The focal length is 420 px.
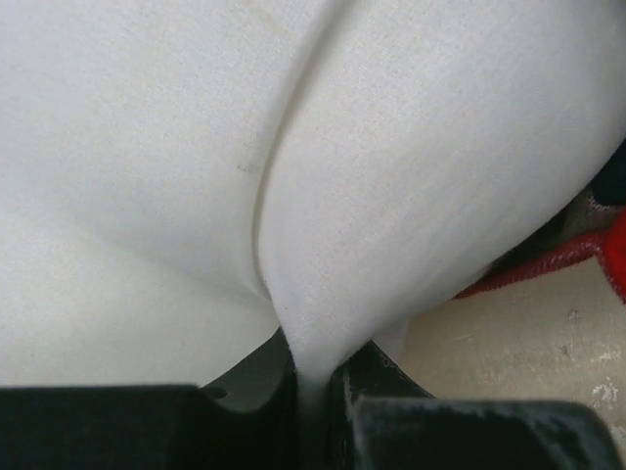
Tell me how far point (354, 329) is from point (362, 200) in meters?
0.030

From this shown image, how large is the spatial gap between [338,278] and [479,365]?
0.587ft

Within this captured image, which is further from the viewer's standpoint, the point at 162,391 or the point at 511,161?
the point at 511,161

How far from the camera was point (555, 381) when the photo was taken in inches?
8.85

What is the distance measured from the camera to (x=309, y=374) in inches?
3.90

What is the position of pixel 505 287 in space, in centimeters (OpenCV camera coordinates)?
(11.1, 3.0, 23.3)

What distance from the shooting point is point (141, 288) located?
0.605 feet

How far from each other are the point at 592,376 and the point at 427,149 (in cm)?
20.6

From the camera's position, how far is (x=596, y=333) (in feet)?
0.717

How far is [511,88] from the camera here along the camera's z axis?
8.6 centimetres

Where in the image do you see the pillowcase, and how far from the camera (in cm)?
(418, 166), 9.3 cm

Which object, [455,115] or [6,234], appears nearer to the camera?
[455,115]

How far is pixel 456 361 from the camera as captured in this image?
0.788ft

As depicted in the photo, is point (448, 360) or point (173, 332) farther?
point (448, 360)

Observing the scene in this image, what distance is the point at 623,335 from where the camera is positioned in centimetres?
21.5

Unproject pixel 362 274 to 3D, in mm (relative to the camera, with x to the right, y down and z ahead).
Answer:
(12, 9, 97)

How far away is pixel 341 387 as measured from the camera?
0.075m

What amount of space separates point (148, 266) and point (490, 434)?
0.172 metres
